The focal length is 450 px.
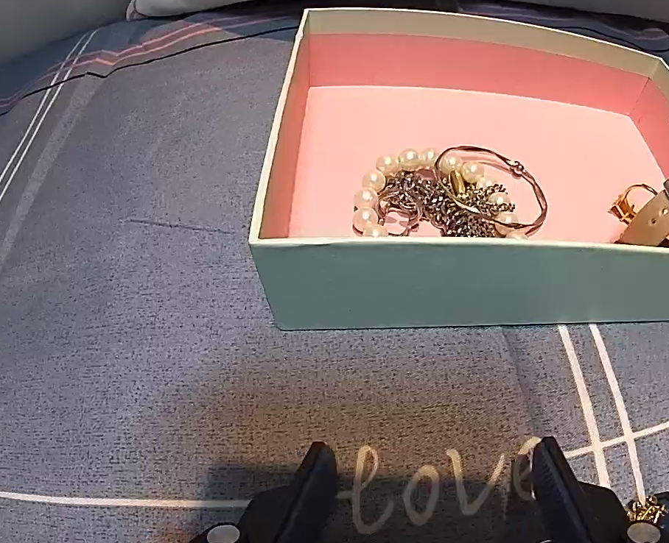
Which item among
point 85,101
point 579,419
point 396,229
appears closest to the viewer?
point 579,419

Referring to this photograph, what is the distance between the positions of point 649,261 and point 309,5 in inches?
11.65

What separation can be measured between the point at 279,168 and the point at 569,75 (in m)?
0.176

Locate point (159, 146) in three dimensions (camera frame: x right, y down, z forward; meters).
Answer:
(-0.094, -0.067, 0.221)

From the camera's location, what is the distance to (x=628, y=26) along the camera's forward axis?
294 mm

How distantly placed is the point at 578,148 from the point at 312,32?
0.149 metres

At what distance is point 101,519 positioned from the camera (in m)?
0.116

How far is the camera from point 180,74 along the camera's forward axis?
26.6 cm

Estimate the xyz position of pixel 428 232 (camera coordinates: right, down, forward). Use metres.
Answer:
(0.037, -0.015, 0.176)

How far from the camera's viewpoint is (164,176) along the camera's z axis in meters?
0.205

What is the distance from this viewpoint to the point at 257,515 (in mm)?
85

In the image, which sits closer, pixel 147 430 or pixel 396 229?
pixel 147 430

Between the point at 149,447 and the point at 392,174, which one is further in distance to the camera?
the point at 392,174

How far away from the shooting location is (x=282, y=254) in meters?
0.119

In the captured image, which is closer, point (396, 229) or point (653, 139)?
point (396, 229)

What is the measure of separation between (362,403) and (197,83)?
218 millimetres

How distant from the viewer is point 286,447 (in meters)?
0.128

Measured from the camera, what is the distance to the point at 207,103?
0.781ft

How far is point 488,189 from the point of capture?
0.174 meters

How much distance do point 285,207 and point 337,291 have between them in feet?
0.161

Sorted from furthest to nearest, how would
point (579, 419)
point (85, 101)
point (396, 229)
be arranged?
1. point (85, 101)
2. point (396, 229)
3. point (579, 419)

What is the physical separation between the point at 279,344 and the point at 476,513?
0.083 m

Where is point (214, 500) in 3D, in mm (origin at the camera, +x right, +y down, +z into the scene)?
(-39, 65, 118)
